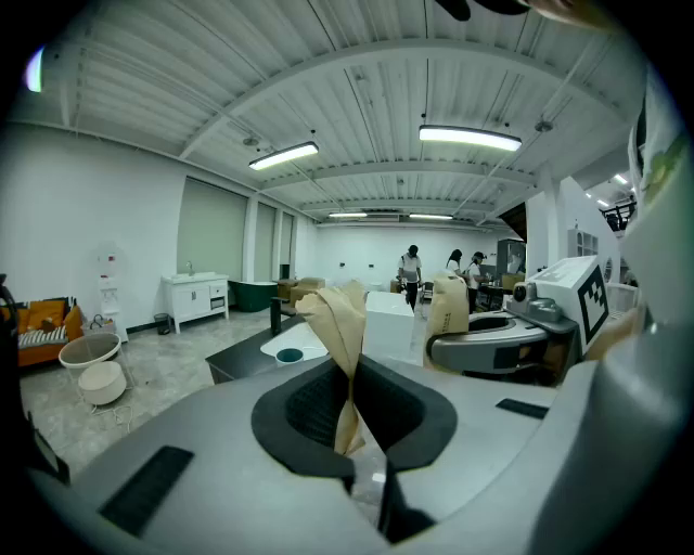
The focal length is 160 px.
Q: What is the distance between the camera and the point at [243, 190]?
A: 3.31m
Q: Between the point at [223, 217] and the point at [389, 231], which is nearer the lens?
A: the point at [223, 217]
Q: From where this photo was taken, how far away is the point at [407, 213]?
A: 5.05m
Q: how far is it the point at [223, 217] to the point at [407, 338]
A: 4.31m
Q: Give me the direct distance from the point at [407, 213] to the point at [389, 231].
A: 0.85m
